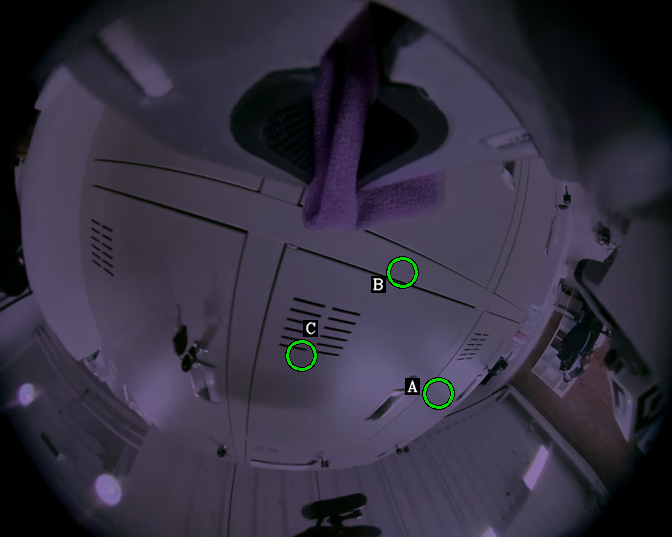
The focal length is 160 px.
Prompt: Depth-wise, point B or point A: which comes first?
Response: Closer: point B

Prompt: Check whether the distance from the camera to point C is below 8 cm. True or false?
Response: false

